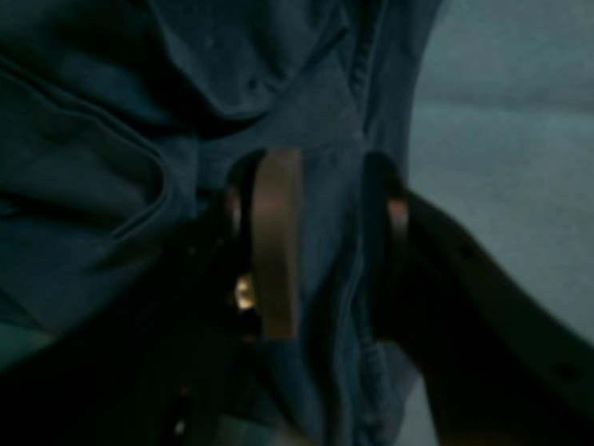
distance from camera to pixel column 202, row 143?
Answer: 14.8 cm
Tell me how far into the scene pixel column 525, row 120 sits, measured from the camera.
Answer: 15.7 cm
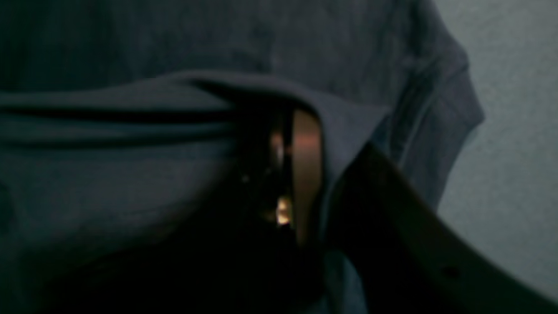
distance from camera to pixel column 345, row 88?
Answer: 12.9 cm
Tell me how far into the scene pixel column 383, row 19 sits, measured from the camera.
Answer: 12.9 cm
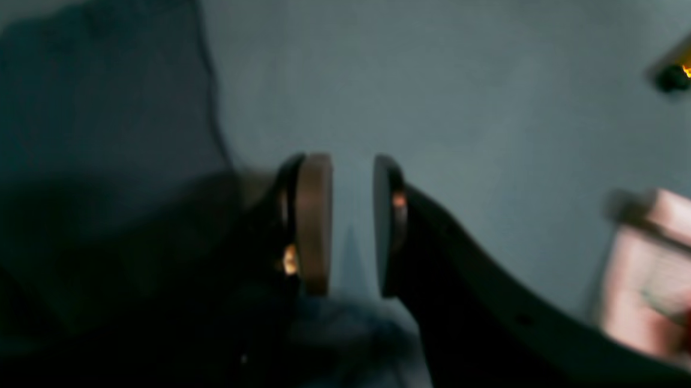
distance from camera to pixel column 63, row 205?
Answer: 17.2 cm
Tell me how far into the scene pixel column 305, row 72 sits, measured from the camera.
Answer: 16.0 cm
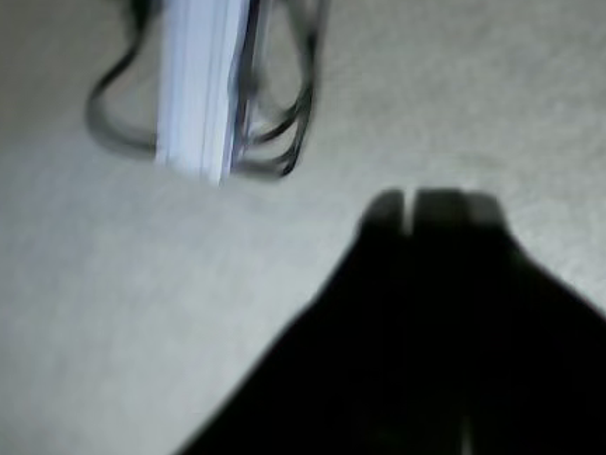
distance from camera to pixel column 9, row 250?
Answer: 94.4 cm
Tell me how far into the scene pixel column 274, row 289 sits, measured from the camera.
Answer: 83.1 cm
